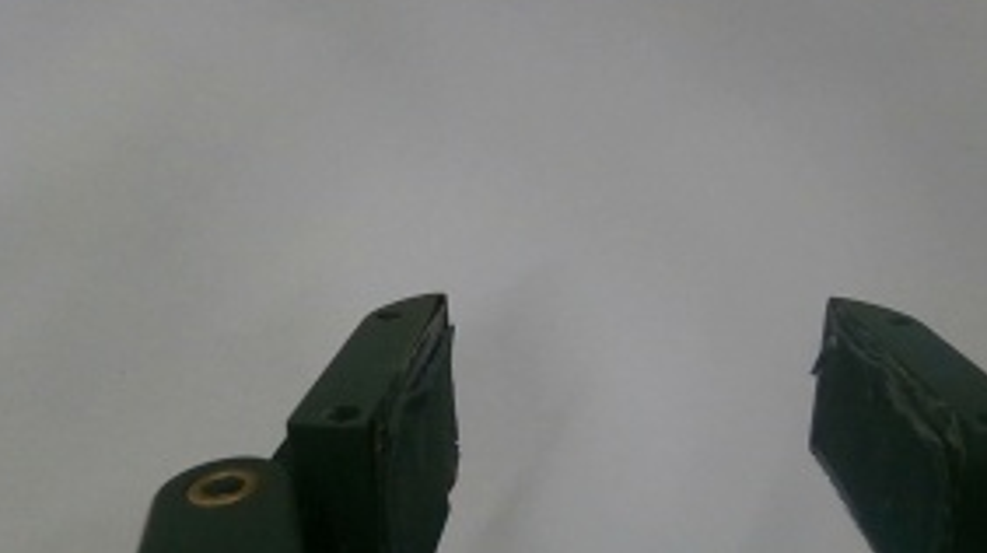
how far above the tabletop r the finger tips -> I'd estimate 70 millimeters.
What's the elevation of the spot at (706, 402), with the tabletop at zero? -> Its height is 0 millimeters.
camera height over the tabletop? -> The camera is at 165 millimeters.
